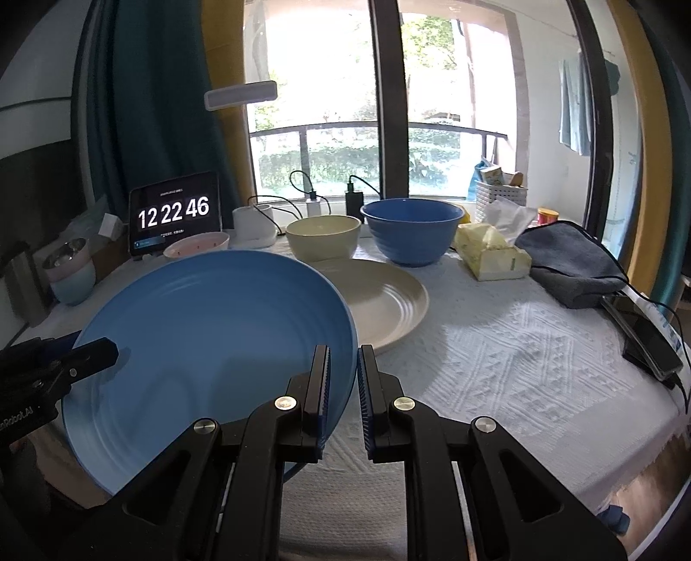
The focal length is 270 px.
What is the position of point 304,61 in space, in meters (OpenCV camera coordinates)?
(-0.274, -1.626, 1.443)

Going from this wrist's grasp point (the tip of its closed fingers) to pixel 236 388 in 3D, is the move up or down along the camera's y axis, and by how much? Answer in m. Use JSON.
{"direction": "down", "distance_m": 0.027}

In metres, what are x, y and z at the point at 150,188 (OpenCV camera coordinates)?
(-0.470, -0.230, 0.499)

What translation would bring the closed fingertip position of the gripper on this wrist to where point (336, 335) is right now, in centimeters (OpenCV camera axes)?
(-0.4, -0.6, 2.0)

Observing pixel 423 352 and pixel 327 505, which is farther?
pixel 423 352

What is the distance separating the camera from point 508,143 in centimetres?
174.1

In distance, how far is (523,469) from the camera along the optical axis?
4.3cm

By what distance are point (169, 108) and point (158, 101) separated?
0.05 metres

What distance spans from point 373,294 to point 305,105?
1916 mm

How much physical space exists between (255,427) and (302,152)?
2.16 m

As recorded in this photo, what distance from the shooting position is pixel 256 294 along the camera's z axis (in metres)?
0.19

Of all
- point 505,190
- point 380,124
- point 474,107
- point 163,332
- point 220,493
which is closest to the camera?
point 220,493

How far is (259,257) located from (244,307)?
40 millimetres

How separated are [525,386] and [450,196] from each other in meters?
2.31

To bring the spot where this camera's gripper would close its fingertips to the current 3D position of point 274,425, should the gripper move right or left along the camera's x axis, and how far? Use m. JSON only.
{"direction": "left", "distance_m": 0.020}

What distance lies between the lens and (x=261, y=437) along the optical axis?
0.199 feet

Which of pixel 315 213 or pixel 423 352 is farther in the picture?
pixel 315 213

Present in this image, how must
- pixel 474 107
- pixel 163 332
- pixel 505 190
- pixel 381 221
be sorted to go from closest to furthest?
pixel 163 332 < pixel 381 221 < pixel 505 190 < pixel 474 107

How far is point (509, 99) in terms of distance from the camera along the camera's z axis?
1.51 m

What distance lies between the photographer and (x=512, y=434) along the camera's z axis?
14.3 cm

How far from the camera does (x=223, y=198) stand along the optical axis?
0.57m

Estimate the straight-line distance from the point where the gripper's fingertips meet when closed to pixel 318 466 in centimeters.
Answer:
8.9

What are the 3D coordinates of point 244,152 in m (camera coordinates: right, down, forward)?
(-0.224, -0.299, 0.533)

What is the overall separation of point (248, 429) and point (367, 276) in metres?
0.31

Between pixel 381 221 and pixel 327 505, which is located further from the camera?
pixel 381 221

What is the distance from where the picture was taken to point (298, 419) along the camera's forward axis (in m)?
0.07

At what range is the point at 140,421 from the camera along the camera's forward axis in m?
0.11
